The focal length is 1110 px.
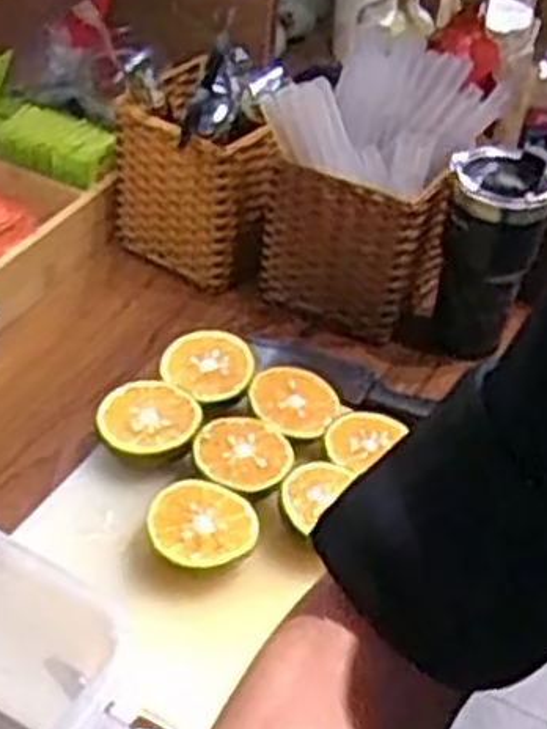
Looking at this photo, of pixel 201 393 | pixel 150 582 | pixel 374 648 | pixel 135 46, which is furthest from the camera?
pixel 135 46

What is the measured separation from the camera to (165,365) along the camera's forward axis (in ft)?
2.668

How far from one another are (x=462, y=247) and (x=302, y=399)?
0.612 feet

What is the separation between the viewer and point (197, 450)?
0.743m

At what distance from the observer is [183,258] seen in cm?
94.4

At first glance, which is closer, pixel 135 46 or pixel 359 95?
pixel 359 95

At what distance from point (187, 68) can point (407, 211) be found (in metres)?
0.247

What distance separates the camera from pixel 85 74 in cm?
99.4

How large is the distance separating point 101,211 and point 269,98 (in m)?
0.181

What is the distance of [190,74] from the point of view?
0.954 metres

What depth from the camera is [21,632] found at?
65.5cm

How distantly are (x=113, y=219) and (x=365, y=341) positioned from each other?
247 millimetres

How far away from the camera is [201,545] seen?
687 mm

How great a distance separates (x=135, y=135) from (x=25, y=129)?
0.401 ft

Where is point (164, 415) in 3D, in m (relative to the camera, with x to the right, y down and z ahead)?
(-0.077, 0.036, 0.775)

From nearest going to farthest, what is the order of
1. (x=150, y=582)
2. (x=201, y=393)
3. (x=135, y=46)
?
1. (x=150, y=582)
2. (x=201, y=393)
3. (x=135, y=46)

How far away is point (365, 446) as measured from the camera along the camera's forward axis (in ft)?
2.518

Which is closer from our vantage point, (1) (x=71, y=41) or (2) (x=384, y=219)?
(2) (x=384, y=219)

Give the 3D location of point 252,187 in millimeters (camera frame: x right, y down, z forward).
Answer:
(-18, -141, 896)

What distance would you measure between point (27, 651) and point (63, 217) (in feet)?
1.293

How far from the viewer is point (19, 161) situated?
3.133 feet

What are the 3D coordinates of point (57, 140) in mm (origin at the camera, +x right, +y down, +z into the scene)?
(-187, -192, 954)
